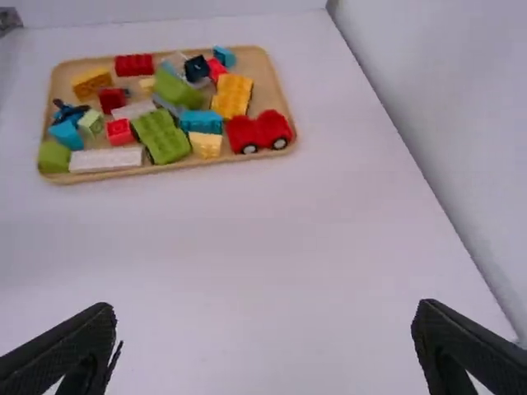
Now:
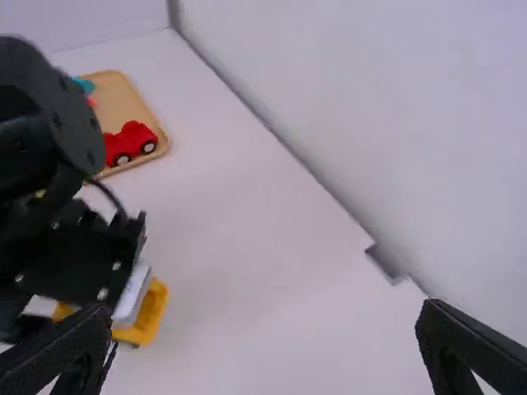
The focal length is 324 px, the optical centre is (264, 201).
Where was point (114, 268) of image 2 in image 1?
moved
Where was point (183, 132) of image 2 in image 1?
[316, 132]
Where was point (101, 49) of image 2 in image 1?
[252, 23]
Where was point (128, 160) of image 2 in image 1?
[255, 150]
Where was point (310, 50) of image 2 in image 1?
[513, 75]
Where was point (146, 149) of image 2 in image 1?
[277, 145]
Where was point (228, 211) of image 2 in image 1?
[346, 238]
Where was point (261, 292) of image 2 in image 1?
[363, 349]
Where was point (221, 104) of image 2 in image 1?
[364, 109]
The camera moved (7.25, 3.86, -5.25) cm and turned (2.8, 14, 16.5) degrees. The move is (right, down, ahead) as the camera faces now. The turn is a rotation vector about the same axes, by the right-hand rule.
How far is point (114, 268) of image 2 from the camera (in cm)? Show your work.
Match in image 1: it moved, so can't triangulate
Estimated depth ≈ 21.8 cm
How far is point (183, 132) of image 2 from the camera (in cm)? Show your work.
Match in image 1: (316, 132)
Lens distortion: small
With the camera's turn undone = (316, 132) rotated by (-2.8, -14, -16.5) degrees = (218, 148)
Shift in x = 218 - 183 = 35 px
Pixels from centre = 218 - 264 = -46 px
Depth = (focal length × move right - pixels from centre × move ahead) / shift = (324 × 7.25 - (-46) × (-5.25)) / 35 = (2349 - 241.5) / 35 = 2107.5 / 35 = 60.2 cm
